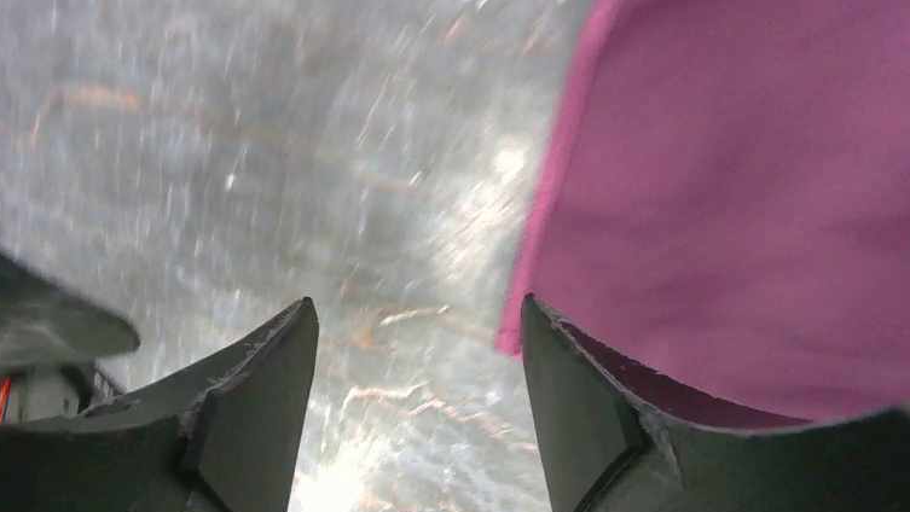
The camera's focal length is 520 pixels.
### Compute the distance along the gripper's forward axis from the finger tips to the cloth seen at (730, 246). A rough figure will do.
The cloth seen at (730, 246) is 3 centimeters ahead.

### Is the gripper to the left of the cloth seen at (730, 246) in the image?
yes

